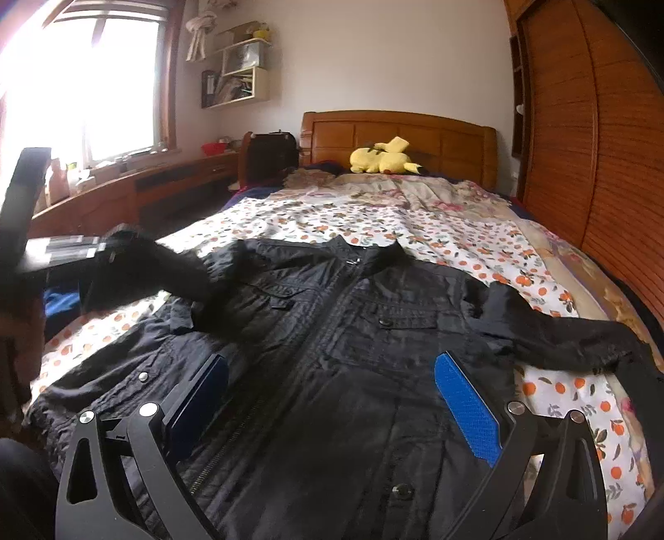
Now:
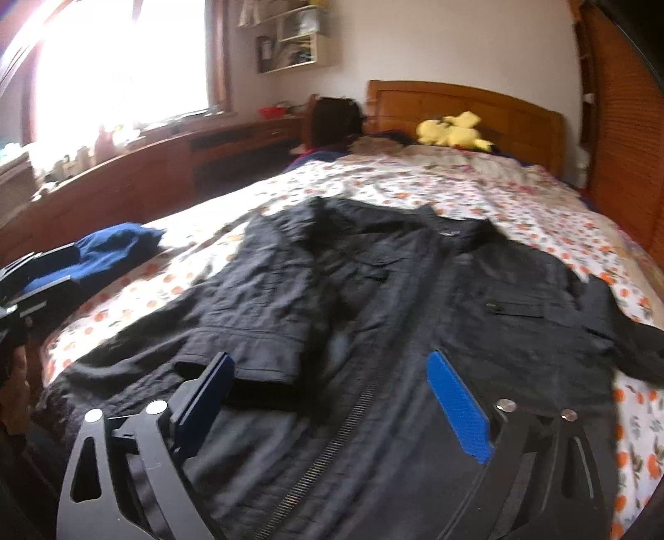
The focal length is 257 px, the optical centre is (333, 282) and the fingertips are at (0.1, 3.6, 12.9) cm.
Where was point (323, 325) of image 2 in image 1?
[232, 348]
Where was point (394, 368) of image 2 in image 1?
[285, 379]
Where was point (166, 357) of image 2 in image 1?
[120, 378]
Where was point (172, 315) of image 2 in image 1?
[123, 347]
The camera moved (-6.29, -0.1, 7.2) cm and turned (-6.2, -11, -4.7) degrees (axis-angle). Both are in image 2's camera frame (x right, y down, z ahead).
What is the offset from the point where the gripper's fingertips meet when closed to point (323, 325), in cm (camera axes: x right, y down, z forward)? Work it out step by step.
Same point in image 1: (232, 348)
Lens distortion: too large to triangulate
Depth by eye ~ 24.6 cm
Right of the camera ~ -1.1 cm
Down from the camera ~ 4.2 cm
Offset = (right, down, depth) - fingertips = (-1.1, 4.2, 24.6) - (0.1, 3.6, 12.9) = (-1.2, 0.6, 11.7) cm
Between the fingers? no
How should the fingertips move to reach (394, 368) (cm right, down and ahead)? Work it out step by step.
Same point in image 1: (285, 379)
Lens distortion: too large to triangulate
Depth by eye ~ 21.7 cm
Right of the camera ~ 5.5 cm
Down from the camera ~ 7.8 cm
Offset = (right, down, depth) - fingertips = (5.5, 7.8, 21.7) - (0.1, 3.6, 12.9) = (5.4, 4.2, 8.8) cm
Between the fingers? no
